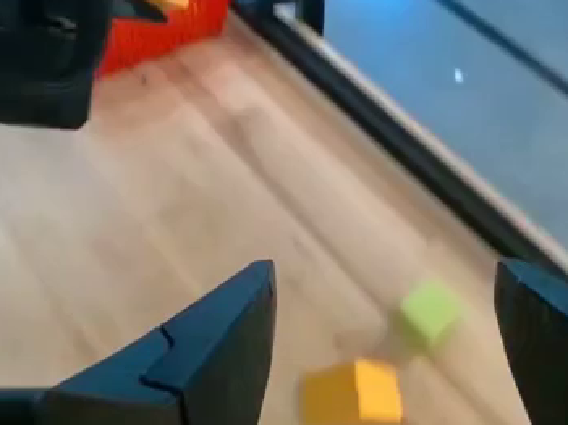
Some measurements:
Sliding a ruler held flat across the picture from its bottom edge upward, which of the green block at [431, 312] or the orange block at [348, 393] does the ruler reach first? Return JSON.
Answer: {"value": "the orange block"}
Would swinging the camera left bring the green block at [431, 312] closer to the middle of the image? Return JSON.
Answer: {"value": "no"}
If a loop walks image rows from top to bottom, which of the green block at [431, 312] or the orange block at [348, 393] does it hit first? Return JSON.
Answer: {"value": "the green block"}
